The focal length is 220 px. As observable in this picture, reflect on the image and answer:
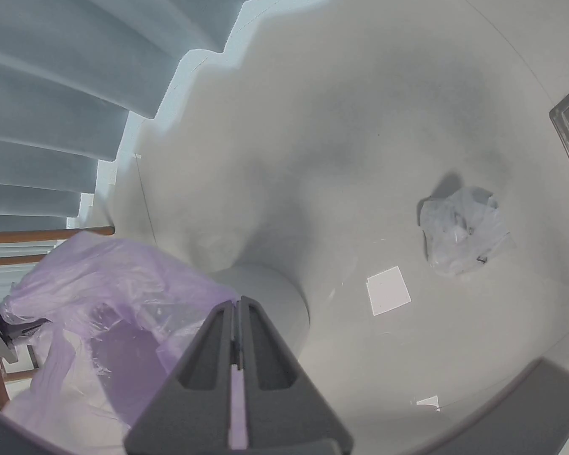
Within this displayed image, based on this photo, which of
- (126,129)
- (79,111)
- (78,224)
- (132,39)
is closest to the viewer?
(132,39)

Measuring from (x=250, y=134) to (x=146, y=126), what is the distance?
12.49 inches

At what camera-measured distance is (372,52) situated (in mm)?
262

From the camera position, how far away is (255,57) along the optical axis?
32.4cm

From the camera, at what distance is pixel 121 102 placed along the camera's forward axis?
1.011 feet

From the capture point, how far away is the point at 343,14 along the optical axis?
0.263 meters

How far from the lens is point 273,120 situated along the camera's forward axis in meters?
0.329

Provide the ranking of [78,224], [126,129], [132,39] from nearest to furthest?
[132,39]
[126,129]
[78,224]

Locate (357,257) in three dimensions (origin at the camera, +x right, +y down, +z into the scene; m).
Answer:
(0.102, 0.043, 0.309)

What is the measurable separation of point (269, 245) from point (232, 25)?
0.420m

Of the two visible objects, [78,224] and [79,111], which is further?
[78,224]

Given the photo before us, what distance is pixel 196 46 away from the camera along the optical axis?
338 mm

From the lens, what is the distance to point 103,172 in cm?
53.1

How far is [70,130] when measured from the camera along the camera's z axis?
1.014 ft

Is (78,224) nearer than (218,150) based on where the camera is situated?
No

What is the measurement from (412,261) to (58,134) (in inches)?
27.68

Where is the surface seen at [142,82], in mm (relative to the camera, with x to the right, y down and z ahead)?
(-279, -288, 317)

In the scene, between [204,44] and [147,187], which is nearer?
[204,44]

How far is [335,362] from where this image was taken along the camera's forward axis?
0.330 meters

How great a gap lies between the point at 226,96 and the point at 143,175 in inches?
11.29

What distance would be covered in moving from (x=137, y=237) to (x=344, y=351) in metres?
0.517

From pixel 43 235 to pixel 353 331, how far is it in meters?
0.671

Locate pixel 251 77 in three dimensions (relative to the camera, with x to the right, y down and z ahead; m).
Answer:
(-0.051, -0.266, 0.333)
